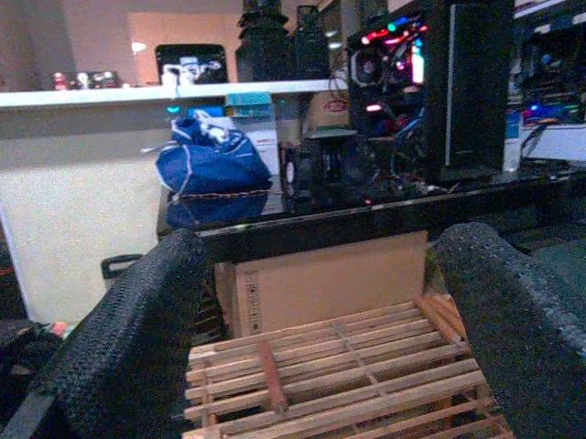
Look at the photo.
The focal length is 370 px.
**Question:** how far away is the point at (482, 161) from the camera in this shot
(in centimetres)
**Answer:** Somewhere near 84 centimetres.

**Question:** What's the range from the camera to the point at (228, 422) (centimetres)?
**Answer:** That's 56 centimetres.

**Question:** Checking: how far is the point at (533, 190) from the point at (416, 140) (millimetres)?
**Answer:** My estimate is 311 millimetres.

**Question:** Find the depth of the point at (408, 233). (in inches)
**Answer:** That's 32 inches.

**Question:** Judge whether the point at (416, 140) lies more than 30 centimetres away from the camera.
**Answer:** yep

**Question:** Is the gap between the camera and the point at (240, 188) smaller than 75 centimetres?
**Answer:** nope

